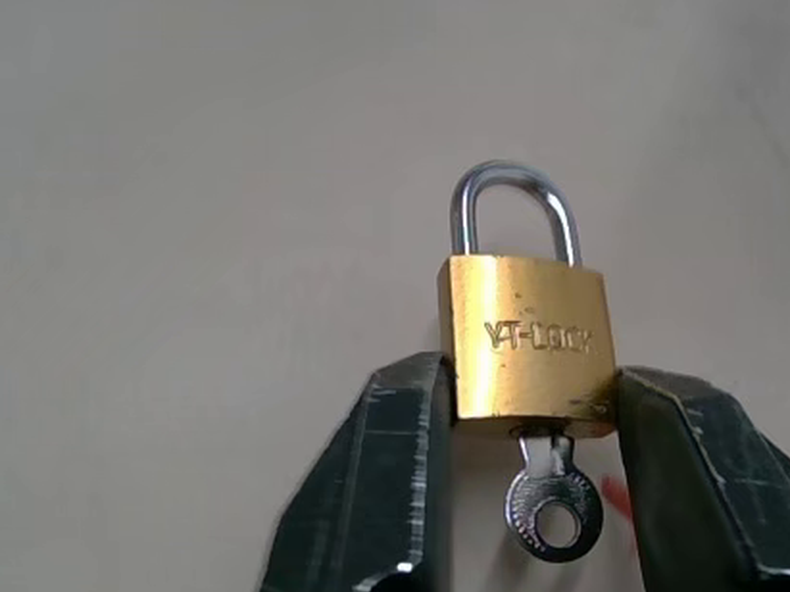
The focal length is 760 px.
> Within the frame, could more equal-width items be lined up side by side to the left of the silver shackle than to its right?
yes
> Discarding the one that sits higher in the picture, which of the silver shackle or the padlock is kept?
the padlock
